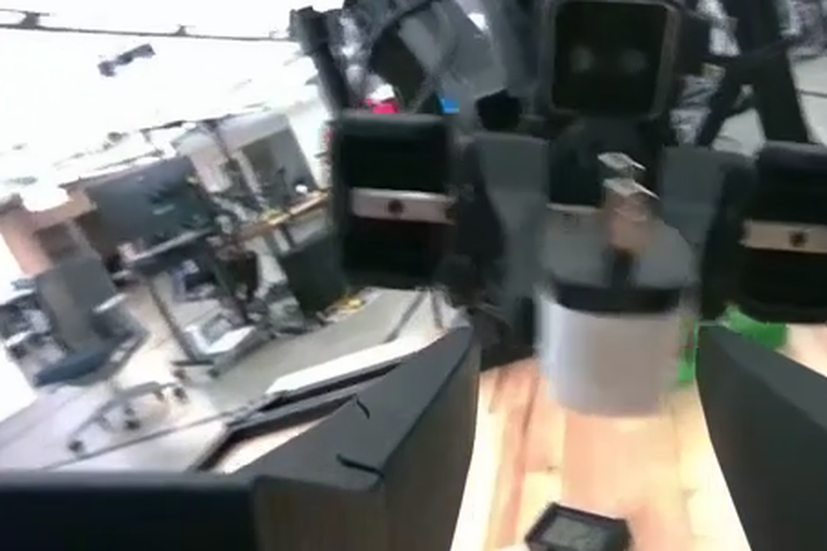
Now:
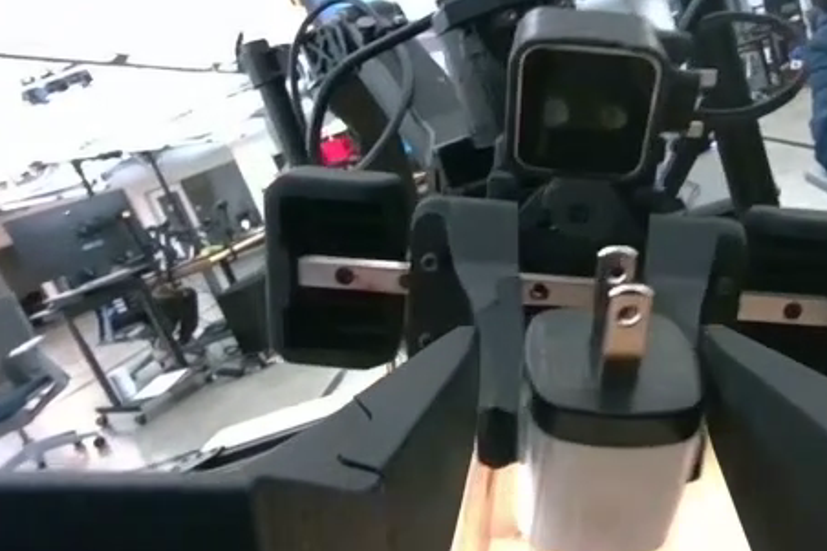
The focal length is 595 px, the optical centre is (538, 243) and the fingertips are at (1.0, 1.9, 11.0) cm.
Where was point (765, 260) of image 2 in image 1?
[774, 191]
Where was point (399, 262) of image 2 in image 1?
[442, 195]
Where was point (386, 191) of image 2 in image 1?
[431, 130]
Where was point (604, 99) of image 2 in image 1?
[625, 45]
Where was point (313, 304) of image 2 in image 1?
[368, 232]
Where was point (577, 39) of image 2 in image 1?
out of view
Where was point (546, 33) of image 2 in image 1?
out of view
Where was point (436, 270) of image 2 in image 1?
[474, 199]
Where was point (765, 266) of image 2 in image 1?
[774, 196]
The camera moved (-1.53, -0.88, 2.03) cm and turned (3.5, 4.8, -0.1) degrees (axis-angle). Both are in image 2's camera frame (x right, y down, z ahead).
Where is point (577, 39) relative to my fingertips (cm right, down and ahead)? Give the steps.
Same point in image 1: out of view, so can't triangulate
Depth by eye ≈ 17.7 cm
Right of the camera = (x - centre x) · depth / focal length = (577 - 538) · 17.7 / 595 = 1.2 cm
Down from the camera = (y - centre y) · depth / focal length = (39 - 243) · 17.7 / 595 = -6.1 cm
From the fingertips = (right, down, depth) - fingertips = (1.2, -6.1, 17.7) - (1.0, 1.9, 11.0) = (0.2, -8.0, 6.7) cm
Between the fingers? no
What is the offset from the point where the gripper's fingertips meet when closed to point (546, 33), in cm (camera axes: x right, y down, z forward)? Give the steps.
Same point in image 1: out of view, so can't triangulate
Depth by eye ≈ 17.7 cm
Right of the camera = (x - centre x) · depth / focal length = (546 - 538) · 17.7 / 595 = 0.2 cm
Down from the camera = (y - centre y) · depth / focal length = (33 - 243) · 17.7 / 595 = -6.2 cm
From the fingertips = (right, down, depth) - fingertips = (0.2, -6.2, 17.7) - (1.0, 1.9, 11.0) = (-0.8, -8.1, 6.7) cm
Between the fingers? no
